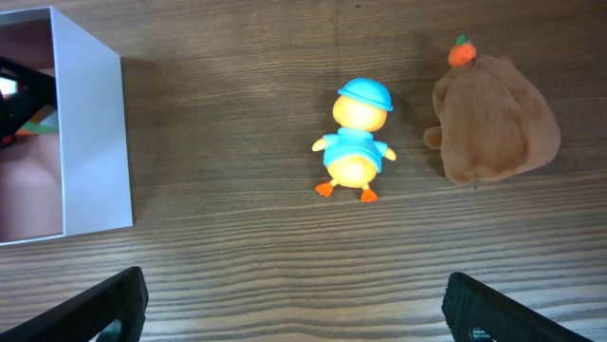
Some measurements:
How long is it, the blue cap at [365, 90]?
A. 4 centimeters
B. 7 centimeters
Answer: A.
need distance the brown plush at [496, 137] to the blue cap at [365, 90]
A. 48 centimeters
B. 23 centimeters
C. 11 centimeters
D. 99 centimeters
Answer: C.
